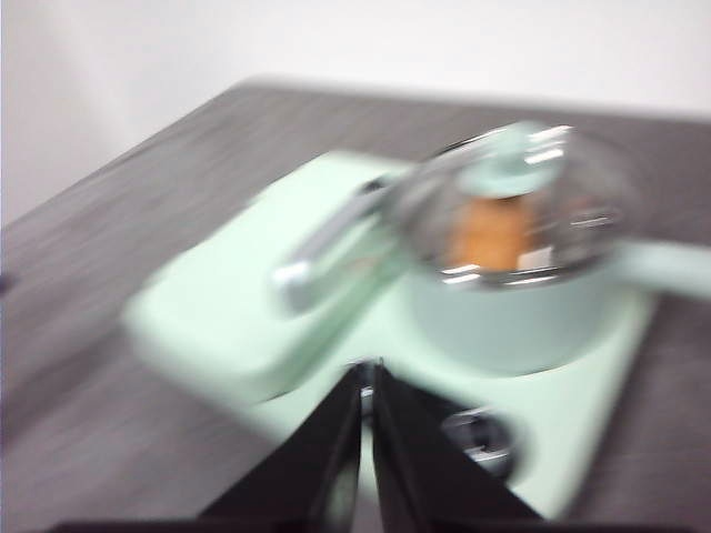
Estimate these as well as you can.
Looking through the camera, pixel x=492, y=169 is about 30.8 cm away.
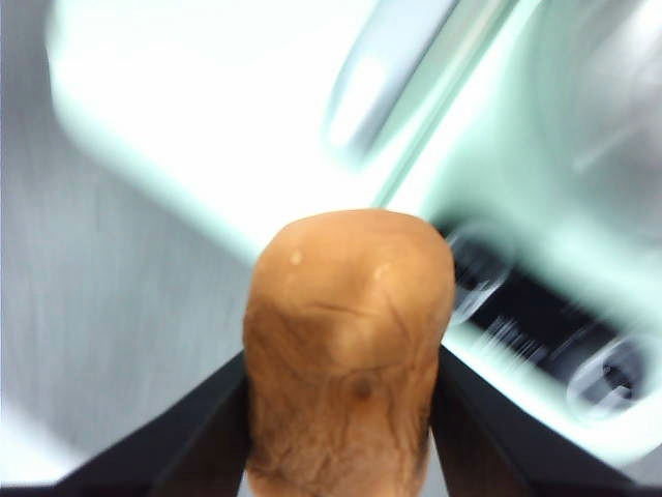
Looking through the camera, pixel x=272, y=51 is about 20.5 cm away.
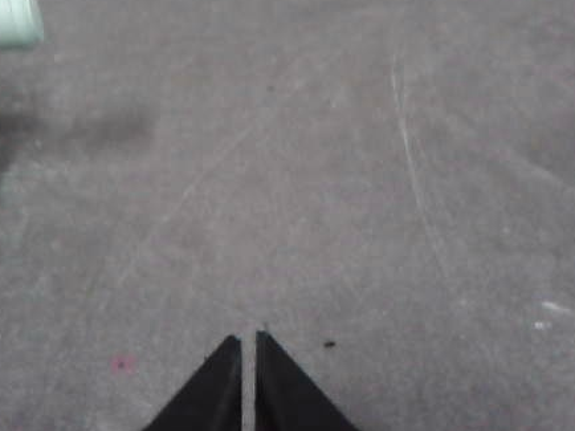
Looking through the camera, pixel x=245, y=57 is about 49.0 cm away.
